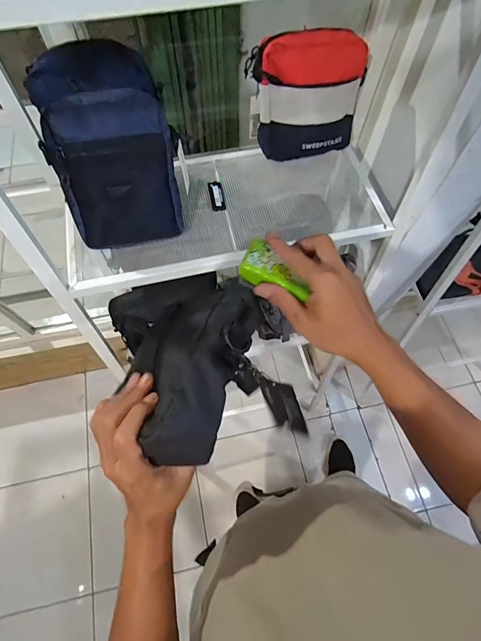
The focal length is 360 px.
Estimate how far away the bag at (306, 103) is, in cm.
59.8
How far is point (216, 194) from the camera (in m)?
0.627
